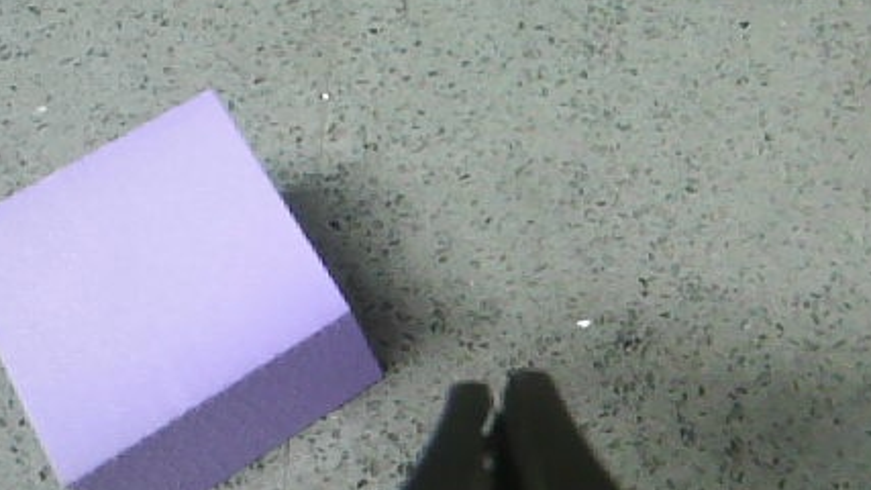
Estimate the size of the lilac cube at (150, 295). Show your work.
Physical size ≈ 8.0 cm
Edges: (78, 161), (244, 468)
Apparent size = √((244 − 78)² + (468 − 161)²) = 349 px
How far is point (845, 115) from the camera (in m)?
0.280
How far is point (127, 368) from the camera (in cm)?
19.3
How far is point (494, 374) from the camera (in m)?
0.252
